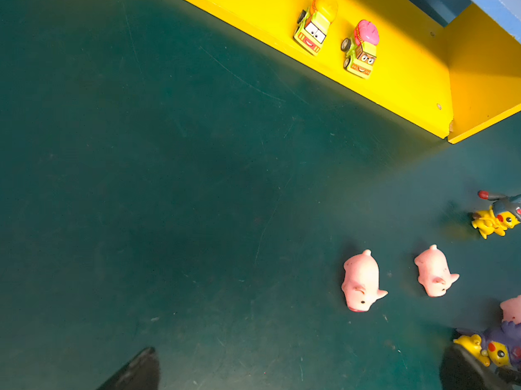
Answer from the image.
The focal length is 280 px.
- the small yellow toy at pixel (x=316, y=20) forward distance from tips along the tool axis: 24.6 cm
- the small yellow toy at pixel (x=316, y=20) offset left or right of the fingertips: right 1.4 cm
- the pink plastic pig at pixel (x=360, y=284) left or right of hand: right
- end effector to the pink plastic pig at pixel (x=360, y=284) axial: 11.6 cm
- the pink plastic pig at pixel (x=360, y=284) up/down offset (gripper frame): down 8.3 cm
